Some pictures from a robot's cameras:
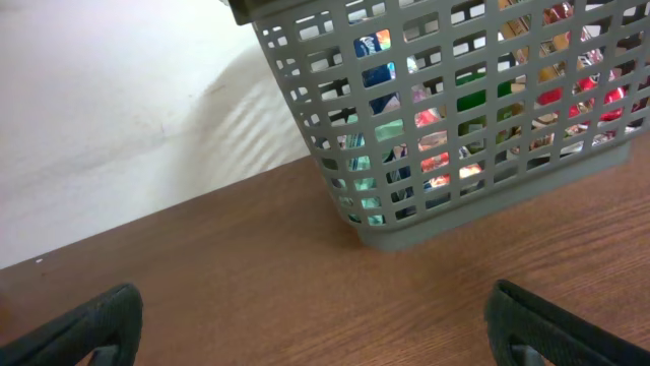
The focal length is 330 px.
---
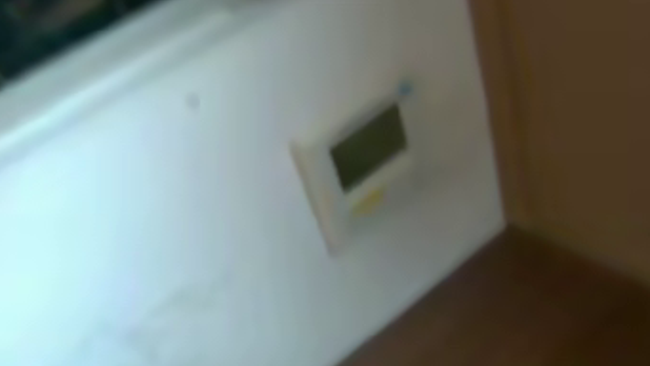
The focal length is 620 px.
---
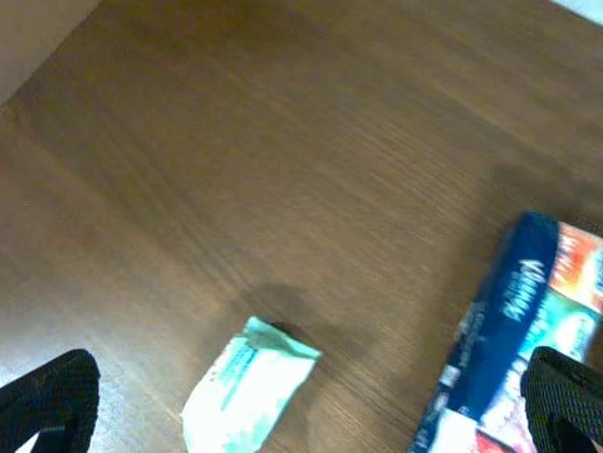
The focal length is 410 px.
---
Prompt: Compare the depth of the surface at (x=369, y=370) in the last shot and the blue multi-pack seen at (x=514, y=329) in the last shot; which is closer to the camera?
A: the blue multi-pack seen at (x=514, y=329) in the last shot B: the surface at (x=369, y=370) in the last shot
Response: A

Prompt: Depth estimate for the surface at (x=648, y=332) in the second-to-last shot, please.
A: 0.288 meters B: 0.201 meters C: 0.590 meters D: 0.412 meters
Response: C

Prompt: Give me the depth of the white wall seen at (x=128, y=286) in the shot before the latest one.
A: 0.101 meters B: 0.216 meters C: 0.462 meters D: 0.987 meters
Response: C

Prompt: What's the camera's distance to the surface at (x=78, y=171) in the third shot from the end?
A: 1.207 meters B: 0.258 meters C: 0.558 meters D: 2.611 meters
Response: C

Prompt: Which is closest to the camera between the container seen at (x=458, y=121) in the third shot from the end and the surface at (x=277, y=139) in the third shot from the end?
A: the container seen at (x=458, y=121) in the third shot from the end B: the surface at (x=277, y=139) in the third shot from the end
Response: A

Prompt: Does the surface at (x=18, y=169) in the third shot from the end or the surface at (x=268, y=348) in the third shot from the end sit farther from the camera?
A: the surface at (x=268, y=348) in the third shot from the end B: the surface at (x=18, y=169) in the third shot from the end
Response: B

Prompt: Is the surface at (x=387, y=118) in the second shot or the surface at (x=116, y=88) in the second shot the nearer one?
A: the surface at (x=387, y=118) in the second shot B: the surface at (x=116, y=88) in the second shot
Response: B

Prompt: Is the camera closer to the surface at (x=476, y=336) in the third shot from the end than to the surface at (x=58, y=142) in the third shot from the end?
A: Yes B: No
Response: A

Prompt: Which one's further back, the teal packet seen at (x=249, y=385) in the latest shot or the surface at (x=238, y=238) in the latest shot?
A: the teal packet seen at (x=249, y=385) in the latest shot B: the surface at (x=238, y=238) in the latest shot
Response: B

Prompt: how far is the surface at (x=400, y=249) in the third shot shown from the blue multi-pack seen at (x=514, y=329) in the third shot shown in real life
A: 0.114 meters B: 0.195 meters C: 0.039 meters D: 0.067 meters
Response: A

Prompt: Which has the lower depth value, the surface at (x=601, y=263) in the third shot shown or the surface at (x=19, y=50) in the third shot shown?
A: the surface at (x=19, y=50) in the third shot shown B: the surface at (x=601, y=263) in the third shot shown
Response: B

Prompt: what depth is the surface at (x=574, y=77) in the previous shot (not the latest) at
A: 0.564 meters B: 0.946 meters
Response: A

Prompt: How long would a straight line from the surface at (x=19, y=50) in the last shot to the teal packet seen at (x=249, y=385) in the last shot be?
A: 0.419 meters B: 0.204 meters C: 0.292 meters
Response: A

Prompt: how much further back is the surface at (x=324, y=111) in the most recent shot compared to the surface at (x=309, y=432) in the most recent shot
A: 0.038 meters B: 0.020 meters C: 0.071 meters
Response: C

